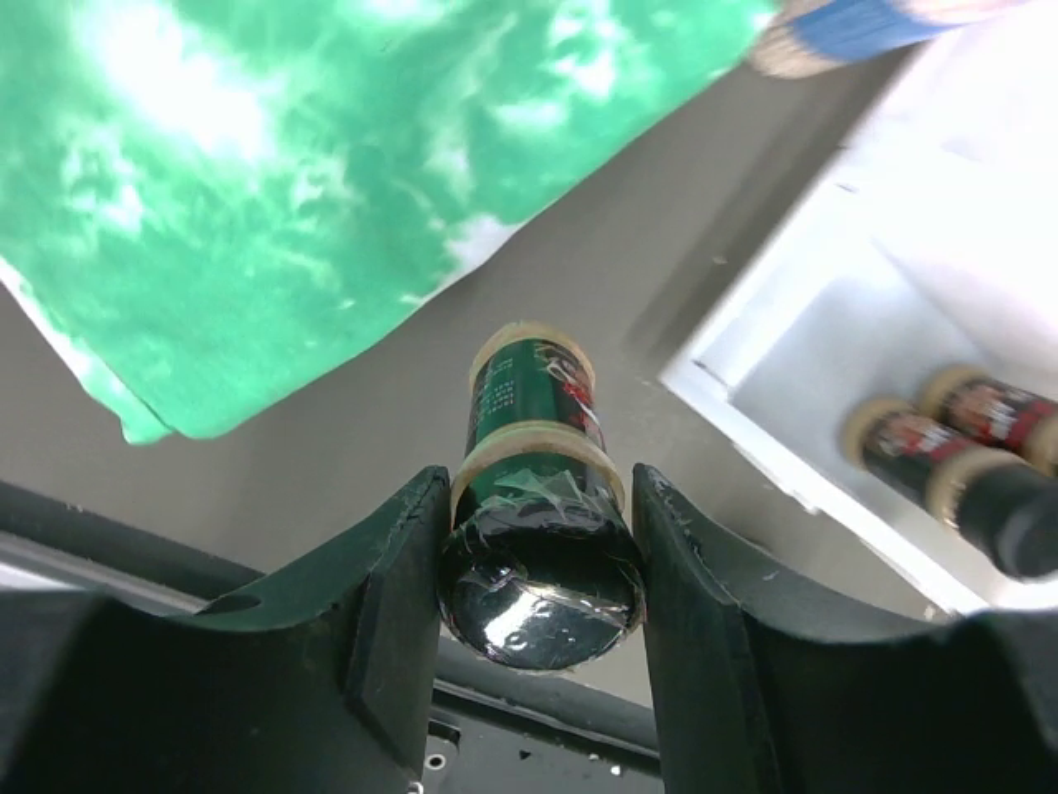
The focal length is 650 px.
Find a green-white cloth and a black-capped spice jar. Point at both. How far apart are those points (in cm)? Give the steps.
Green-white cloth: pixel (243, 182), depth ~ 22.7 cm
Black-capped spice jar: pixel (982, 492), depth ~ 24.0 cm
Gap across the image ~ 29.3 cm
Depth gap = 24.0 - 22.7 = 1.3 cm
Straight-line distance = sqrt(gap across the image**2 + depth gap**2) = sqrt(29.3**2 + 1.3**2) = 29.3 cm
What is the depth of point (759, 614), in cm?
6.6
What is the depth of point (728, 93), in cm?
27.1
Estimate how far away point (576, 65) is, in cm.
21.6
